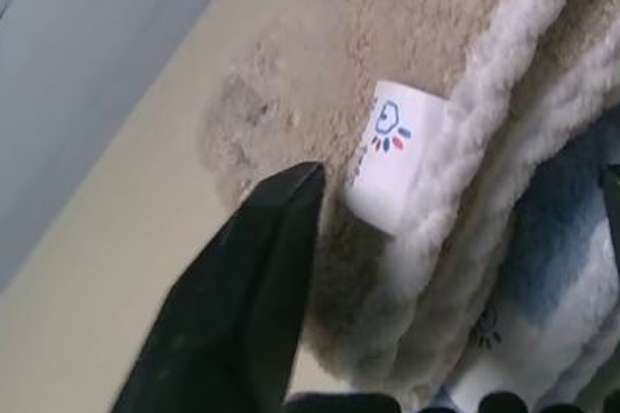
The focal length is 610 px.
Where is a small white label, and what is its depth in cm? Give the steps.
Pixel: (408, 116)
Edge pixels: (370, 223), (414, 88)
Size in pixels = √((414 - 370)² + (223 - 88)²) = 142 px
Actual size ≈ 2.6 cm
Distance = focal length · actual size / size in pixels = 610 · 2.6 / 142 = 11.2 cm
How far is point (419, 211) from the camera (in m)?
0.10
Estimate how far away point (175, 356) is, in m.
0.07
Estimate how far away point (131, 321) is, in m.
0.45
